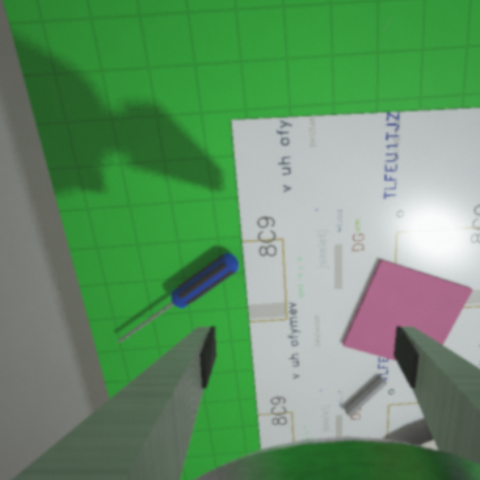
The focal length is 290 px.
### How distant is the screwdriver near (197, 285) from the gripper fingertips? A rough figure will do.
13 centimeters, roughly.

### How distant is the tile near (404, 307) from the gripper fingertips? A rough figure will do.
17 centimeters, roughly.

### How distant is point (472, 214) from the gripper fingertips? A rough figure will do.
20 centimeters, roughly.

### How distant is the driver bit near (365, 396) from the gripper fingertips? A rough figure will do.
21 centimeters, roughly.

